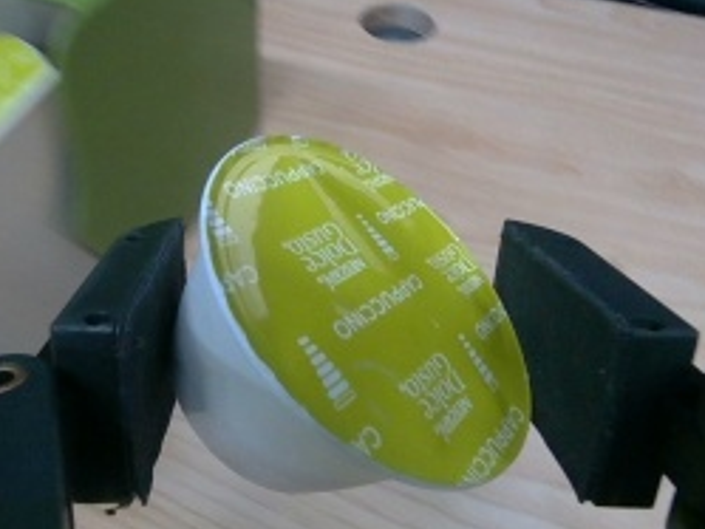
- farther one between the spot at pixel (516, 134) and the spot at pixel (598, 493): spot at pixel (516, 134)
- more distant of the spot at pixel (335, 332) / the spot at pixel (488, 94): spot at pixel (488, 94)
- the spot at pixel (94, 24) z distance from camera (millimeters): 171
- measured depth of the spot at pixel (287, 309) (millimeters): 73
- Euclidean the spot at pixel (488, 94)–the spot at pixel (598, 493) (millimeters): 306
